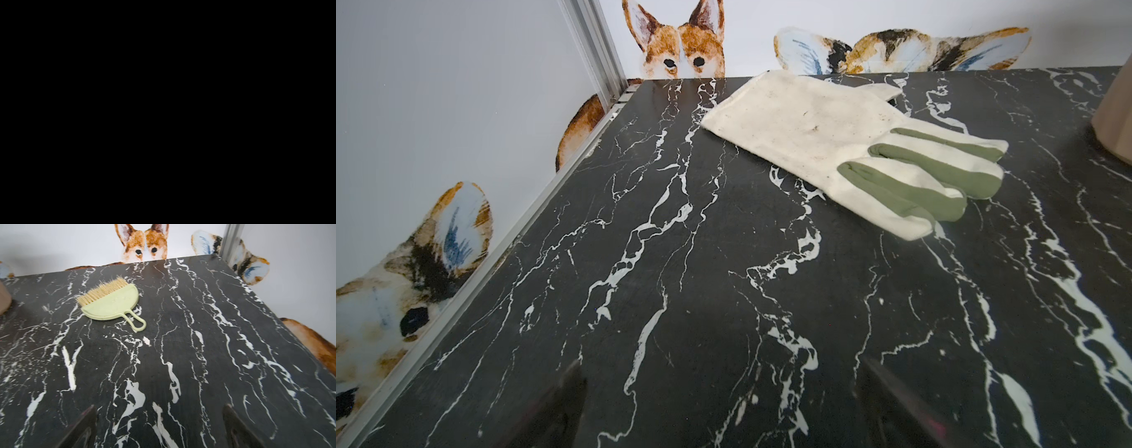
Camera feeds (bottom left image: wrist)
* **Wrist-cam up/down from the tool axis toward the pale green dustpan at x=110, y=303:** up
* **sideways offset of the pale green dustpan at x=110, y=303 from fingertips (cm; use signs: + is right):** -10.3
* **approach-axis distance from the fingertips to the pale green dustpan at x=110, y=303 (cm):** 19.4
